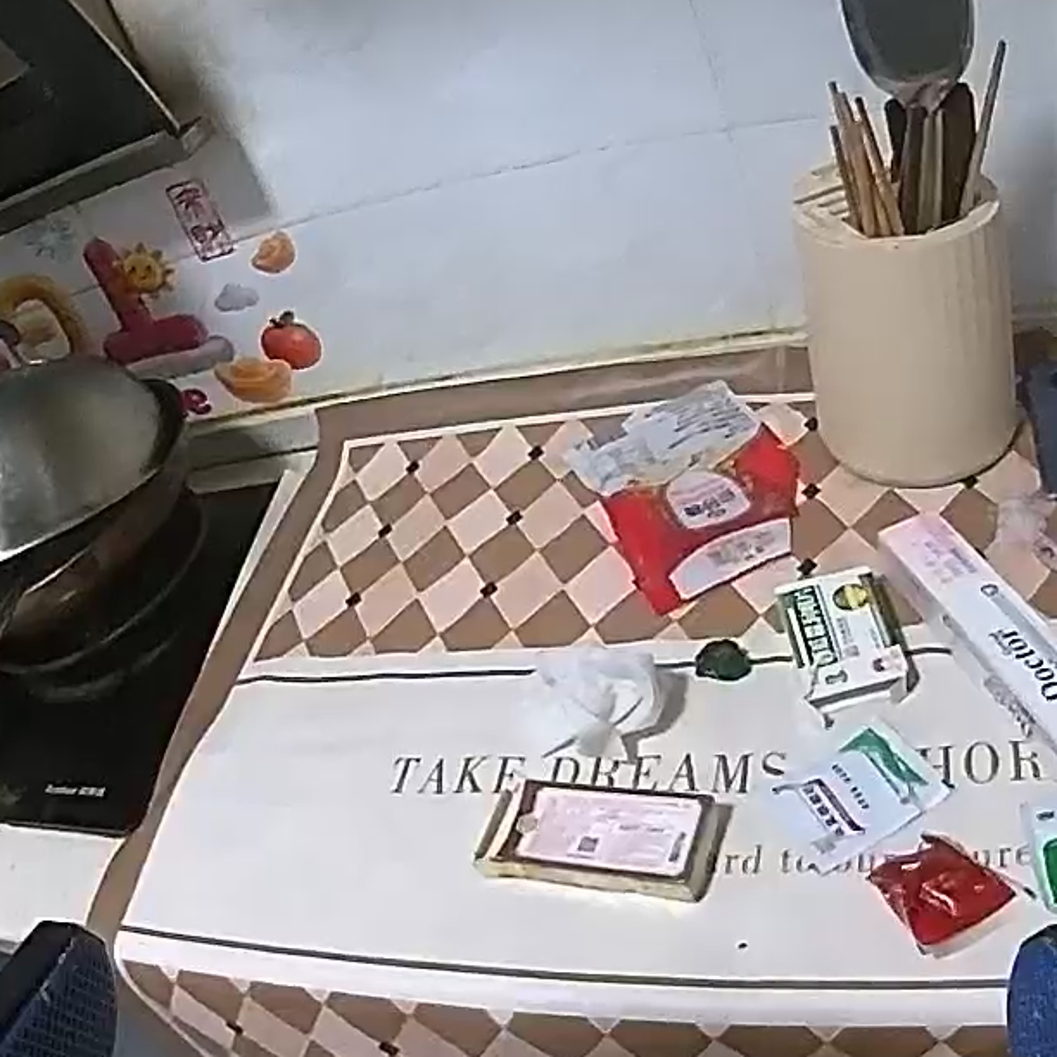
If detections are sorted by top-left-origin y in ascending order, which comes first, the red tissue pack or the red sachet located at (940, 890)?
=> the red tissue pack
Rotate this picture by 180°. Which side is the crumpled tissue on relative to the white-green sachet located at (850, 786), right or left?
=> right
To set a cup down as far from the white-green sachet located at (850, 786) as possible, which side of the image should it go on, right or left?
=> left
